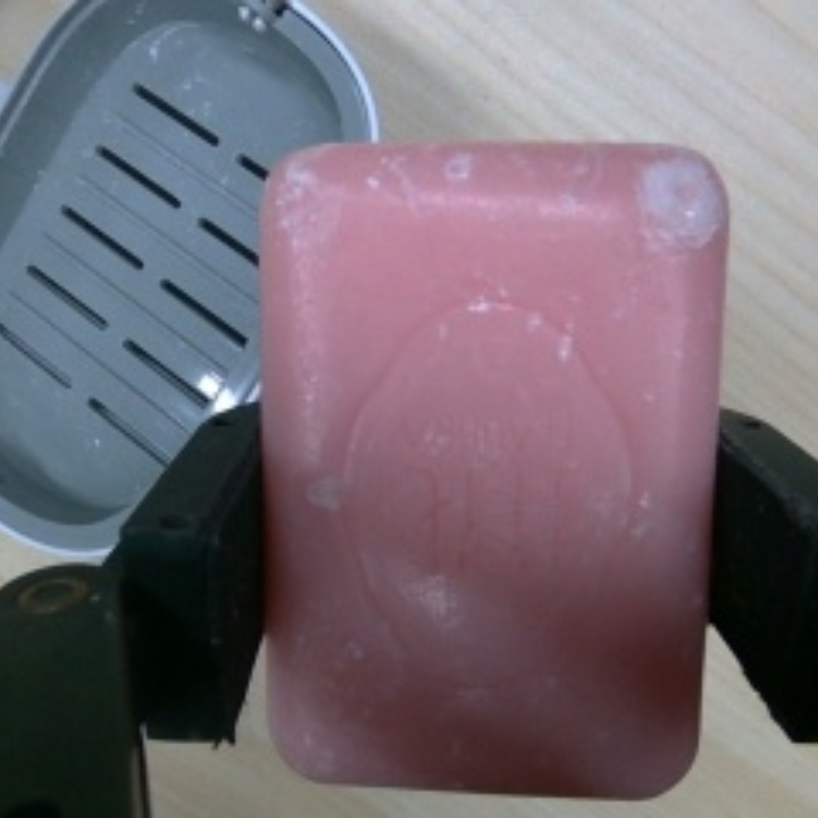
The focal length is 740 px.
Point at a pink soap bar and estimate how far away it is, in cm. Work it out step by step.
Location: (492, 277)
Edge pixels: (267, 470), (714, 470)
Size in pixels = 714 − 267 = 447 px
True size ≈ 4.9 cm
Depth = focal length × true size / size in pixels = 740 × 4.9 / 447 = 8.1 cm
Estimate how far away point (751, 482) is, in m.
0.080
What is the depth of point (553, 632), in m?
0.082
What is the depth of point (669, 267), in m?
0.075
